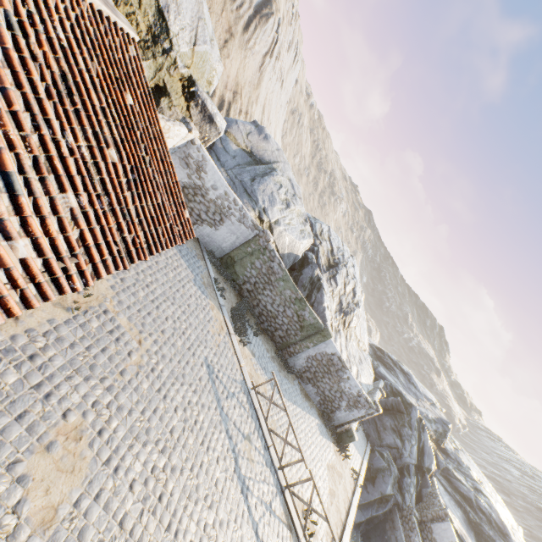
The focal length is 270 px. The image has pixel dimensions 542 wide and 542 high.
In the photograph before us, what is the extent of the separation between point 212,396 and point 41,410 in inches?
195

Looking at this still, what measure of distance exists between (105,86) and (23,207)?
2.81 metres

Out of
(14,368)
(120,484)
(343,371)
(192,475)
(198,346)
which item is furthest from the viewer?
(343,371)

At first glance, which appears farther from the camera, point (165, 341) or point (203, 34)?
point (203, 34)

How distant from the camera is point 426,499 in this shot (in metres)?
21.4

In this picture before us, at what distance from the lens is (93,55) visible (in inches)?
165

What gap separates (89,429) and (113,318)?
2.69m

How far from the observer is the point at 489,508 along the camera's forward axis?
26047mm

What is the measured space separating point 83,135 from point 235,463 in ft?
30.1

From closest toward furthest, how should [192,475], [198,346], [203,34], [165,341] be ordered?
[192,475]
[165,341]
[198,346]
[203,34]

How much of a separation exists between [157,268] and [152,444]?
5669 mm

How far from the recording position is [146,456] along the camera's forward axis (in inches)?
241

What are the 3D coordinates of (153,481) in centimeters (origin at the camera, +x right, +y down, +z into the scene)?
(-258, 463, 596)

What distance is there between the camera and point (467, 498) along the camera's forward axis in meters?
25.7

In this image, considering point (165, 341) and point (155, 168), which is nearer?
point (155, 168)

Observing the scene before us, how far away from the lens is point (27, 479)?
4289 mm

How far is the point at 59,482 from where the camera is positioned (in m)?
4.61

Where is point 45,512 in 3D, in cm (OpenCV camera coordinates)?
(-356, 381, 427)

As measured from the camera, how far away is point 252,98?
1319 inches

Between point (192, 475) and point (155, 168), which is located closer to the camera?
point (155, 168)

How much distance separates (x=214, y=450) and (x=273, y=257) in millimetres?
8856

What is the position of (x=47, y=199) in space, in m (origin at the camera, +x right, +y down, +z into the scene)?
(-2.55, -0.82, 3.09)

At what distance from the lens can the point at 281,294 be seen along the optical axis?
14.8 metres
